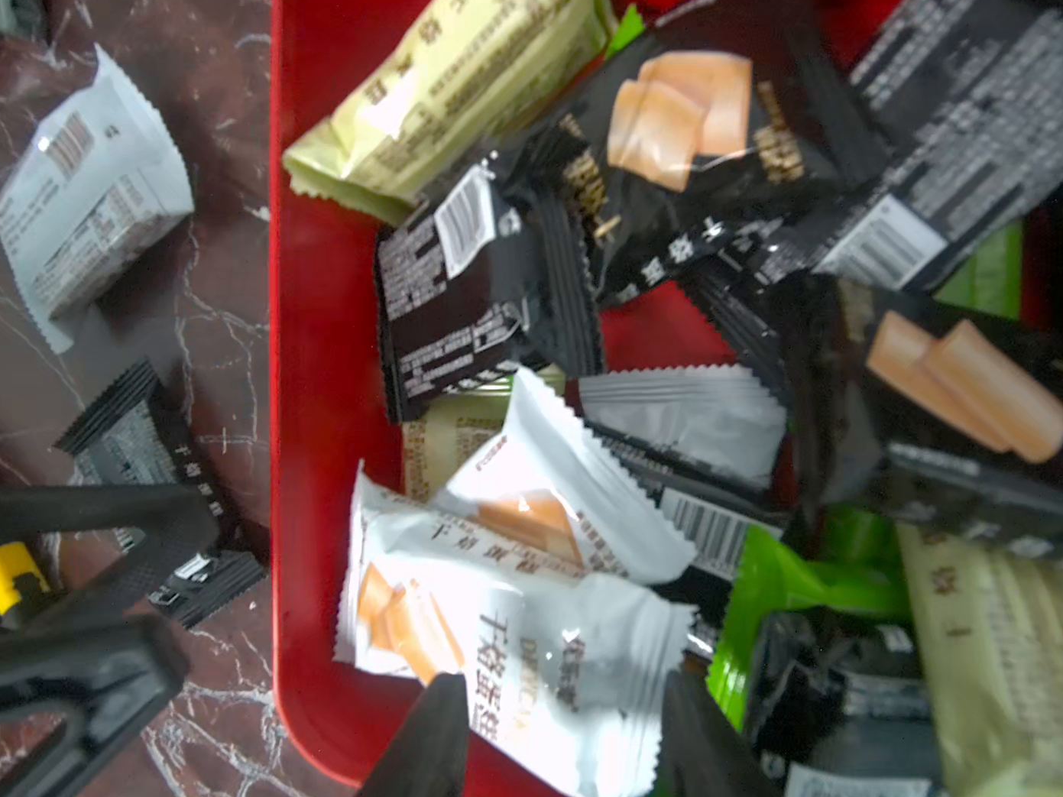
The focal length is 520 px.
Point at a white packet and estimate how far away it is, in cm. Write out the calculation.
Pixel: (93, 197)
Opposite edges: (25, 153), (138, 255)
Apparent span = sqrt((138 - 25)^2 + (255 - 153)^2) = 152 px
Actual span: about 5.1 cm
Distance from the camera = focal length * actual span / apparent span = 520 * 5.1 / 152 = 17.4 cm
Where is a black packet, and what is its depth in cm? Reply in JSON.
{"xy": [128, 442], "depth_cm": 18.8}
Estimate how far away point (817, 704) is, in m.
0.094
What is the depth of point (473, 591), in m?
0.113
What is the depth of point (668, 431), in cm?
13.7
